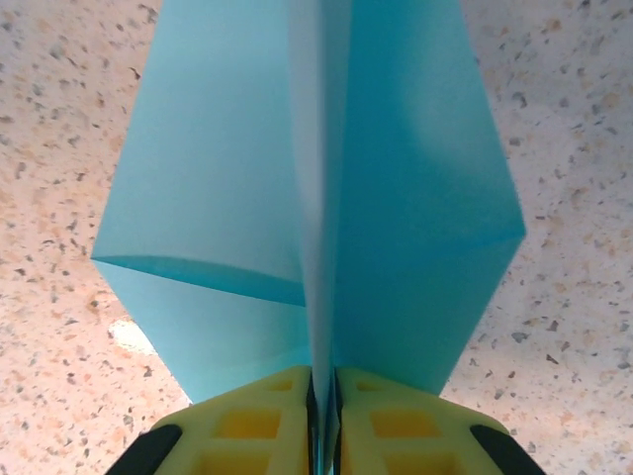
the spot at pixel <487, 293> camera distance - 10.0 cm.
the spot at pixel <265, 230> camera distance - 9.6 cm.
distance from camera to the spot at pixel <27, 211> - 10.9 cm.
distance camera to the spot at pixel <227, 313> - 9.6 cm.
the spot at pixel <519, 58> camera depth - 9.9 cm.
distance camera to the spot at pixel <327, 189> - 9.6 cm.
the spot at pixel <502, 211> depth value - 9.7 cm.
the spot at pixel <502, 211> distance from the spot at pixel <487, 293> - 2.1 cm.
